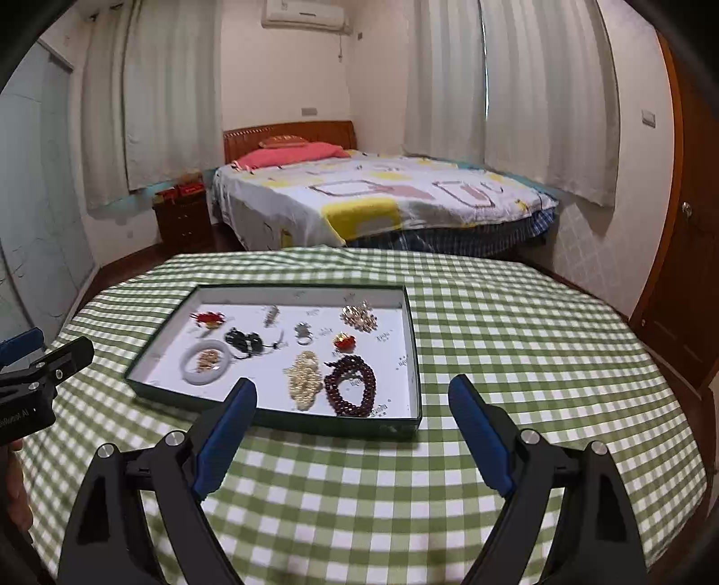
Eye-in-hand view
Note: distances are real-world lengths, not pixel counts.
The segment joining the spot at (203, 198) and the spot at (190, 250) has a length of 44.5cm.
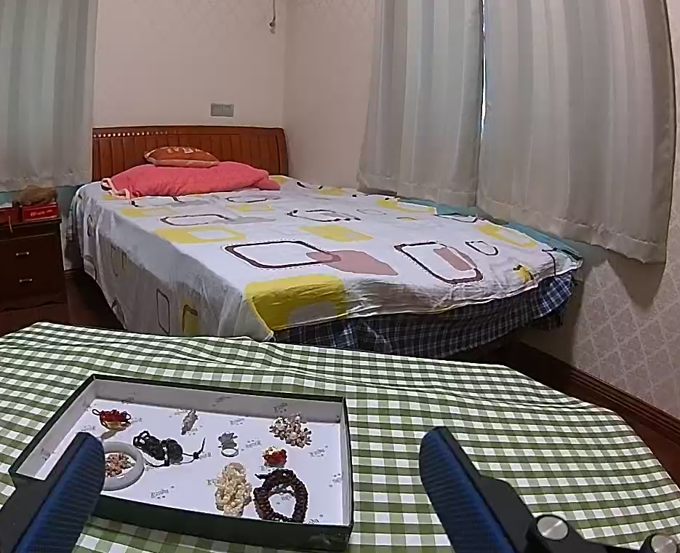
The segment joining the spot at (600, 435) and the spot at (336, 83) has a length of 261.6cm.
